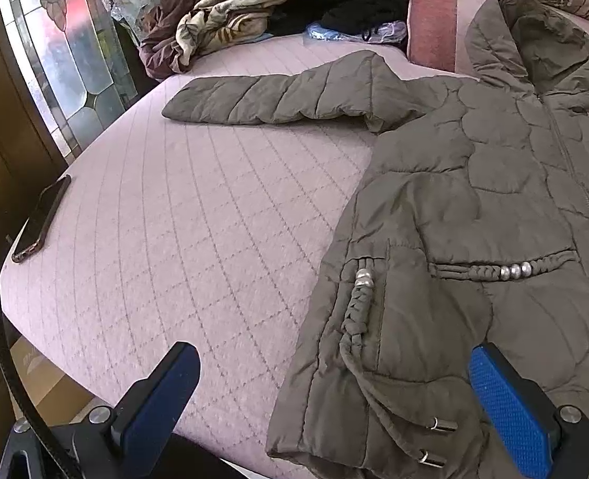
> I need to know which of the spot at pixel <286, 47> and the spot at pixel <581, 305> is farther from the camera.
Between the spot at pixel <286, 47> and the spot at pixel <581, 305>, the one lying at greater depth is the spot at pixel <286, 47>.
> From the camera, how far is the spot at pixel <507, 476>? [meters]
The distance from the camera to the spot at pixel <507, 476> is 0.116 metres.
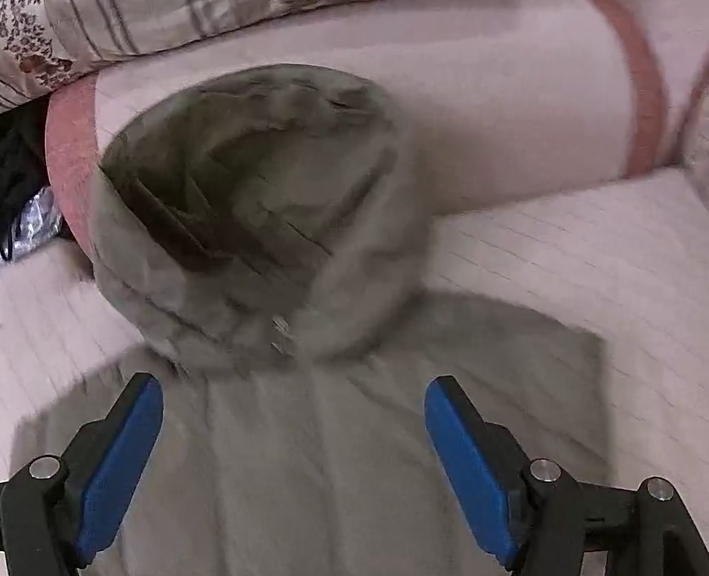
> I need to know which of the spot at pixel <513, 52> and the spot at pixel <294, 389> is farther from the camera.
Between the spot at pixel <513, 52> and the spot at pixel <294, 389>, the one lying at greater depth is the spot at pixel <513, 52>.
> From the camera, how far is the spot at pixel <320, 550>? [meters]
The distance from the camera to the spot at pixel <320, 550> is 0.242 metres.
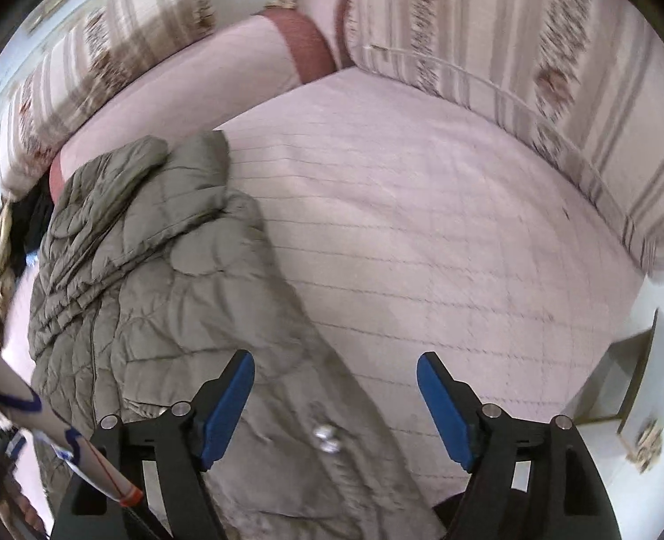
> I need to know which of the spot at pixel <183, 232> and the spot at pixel <338, 391> is farther from the camera.
Between the spot at pixel <183, 232> and the spot at pixel <338, 391>, the one lying at greater depth is the spot at pixel <183, 232>.
> From the camera, how far is the spot at pixel <481, 326>? [meters]
The distance from the camera to the spot at pixel <481, 326> is 0.199 metres.
